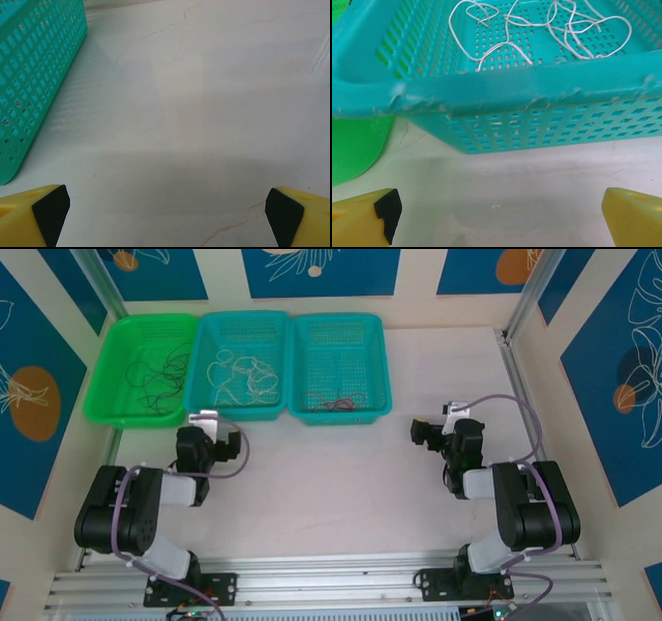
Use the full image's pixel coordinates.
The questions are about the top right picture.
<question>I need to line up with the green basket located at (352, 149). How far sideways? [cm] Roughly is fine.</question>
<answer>10 left</answer>
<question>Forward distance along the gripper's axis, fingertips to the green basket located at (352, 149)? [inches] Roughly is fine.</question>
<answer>2</answer>
